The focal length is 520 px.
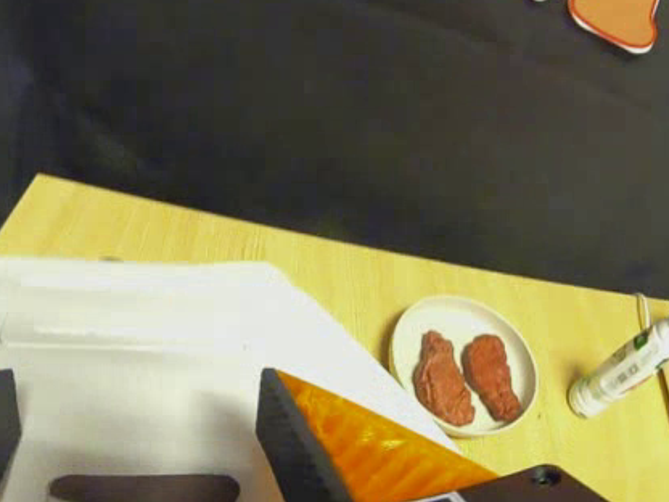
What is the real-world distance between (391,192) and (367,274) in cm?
14.0

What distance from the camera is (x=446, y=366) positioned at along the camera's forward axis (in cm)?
56.7

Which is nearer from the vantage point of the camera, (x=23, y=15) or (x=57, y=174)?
(x=23, y=15)

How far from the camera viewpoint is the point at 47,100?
64.6cm

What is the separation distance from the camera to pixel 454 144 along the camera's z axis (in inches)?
25.82

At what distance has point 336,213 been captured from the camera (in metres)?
0.745

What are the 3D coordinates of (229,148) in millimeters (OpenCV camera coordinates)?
(-138, -154, 664)

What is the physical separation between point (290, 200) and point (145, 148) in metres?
0.222

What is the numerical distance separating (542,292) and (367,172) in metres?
0.351

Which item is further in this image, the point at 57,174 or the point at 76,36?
the point at 57,174

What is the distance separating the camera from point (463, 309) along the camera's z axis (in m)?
0.638

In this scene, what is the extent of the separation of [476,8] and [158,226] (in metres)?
0.482

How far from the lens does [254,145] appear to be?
659 millimetres

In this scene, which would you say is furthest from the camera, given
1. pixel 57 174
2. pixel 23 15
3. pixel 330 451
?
pixel 57 174

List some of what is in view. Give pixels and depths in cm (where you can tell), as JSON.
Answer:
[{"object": "small bottle", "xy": [631, 361]}, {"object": "wooden table", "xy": [560, 448]}, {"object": "white plate", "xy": [465, 364], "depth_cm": 58.4}, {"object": "rice cooker", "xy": [105, 364]}]

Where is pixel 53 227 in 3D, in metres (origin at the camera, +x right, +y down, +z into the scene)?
(-0.323, -0.025, 0.533)

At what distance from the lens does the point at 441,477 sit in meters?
0.109

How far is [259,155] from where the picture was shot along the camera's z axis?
26.41 inches
